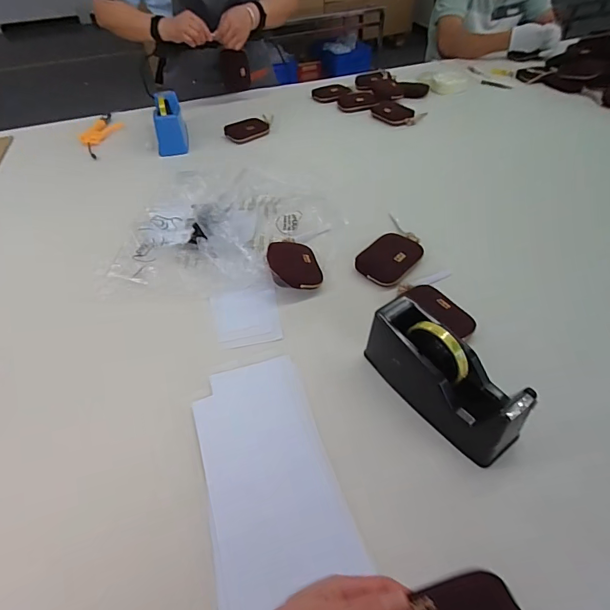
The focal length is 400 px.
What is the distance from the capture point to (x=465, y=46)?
1.294 m

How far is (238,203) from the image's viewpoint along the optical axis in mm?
819

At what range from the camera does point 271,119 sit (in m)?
1.094

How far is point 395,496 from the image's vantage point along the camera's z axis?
52.7 centimetres

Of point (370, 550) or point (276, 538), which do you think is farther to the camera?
point (370, 550)

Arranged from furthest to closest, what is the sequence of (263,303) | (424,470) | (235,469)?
(263,303) > (424,470) > (235,469)

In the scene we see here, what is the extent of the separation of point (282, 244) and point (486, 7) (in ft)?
4.171

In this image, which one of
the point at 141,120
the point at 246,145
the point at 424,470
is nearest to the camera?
the point at 424,470

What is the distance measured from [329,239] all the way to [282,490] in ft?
1.421

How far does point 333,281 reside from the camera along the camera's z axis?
656mm

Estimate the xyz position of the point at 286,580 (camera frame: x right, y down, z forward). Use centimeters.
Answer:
(-1.7, 26.2, 37.6)

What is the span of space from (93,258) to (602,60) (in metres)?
1.258

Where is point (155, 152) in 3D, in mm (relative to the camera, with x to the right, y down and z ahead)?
(-371, -378, 982)

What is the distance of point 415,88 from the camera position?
112.4 centimetres

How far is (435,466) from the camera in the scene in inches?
19.66

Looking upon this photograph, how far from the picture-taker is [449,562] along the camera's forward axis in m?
0.476

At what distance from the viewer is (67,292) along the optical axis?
0.650 metres

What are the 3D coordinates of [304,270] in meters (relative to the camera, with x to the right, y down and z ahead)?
(-0.001, -0.057, 0.650)

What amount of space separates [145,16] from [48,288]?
0.804 metres

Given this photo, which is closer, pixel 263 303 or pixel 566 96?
pixel 263 303

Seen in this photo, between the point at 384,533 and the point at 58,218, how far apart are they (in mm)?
785

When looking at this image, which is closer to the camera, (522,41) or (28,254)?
(28,254)

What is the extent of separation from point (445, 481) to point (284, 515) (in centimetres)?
21.1
